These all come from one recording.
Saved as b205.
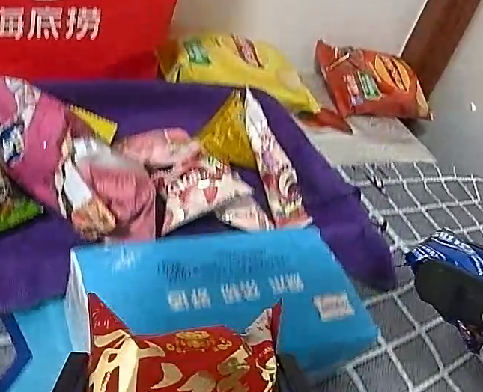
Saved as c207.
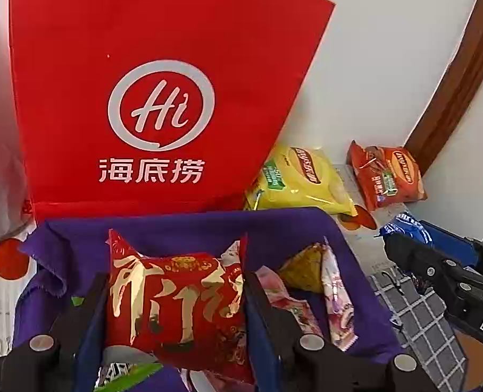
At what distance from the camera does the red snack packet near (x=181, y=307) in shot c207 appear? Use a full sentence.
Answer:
The scene depth at the red snack packet near (x=181, y=307) in shot c207 is 93 millimeters.
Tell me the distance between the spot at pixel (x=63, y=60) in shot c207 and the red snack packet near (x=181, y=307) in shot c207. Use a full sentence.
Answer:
The distance from the spot at pixel (x=63, y=60) in shot c207 to the red snack packet near (x=181, y=307) in shot c207 is 180 millimeters.
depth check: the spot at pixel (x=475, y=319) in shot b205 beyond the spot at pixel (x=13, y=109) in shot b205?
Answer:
No
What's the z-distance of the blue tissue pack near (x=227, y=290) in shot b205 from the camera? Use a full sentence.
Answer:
The photo places the blue tissue pack near (x=227, y=290) in shot b205 at a depth of 227 millimeters.
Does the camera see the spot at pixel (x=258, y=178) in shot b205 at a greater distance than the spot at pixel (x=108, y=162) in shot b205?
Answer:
Yes
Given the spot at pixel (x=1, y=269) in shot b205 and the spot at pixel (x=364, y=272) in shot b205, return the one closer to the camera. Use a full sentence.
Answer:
Between the spot at pixel (x=1, y=269) in shot b205 and the spot at pixel (x=364, y=272) in shot b205, the one closer to the camera is the spot at pixel (x=1, y=269) in shot b205.
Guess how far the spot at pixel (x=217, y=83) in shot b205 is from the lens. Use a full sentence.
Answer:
The depth of the spot at pixel (x=217, y=83) in shot b205 is 452 millimeters.
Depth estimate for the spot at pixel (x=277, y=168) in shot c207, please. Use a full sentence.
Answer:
The spot at pixel (x=277, y=168) in shot c207 is at a depth of 417 millimeters.
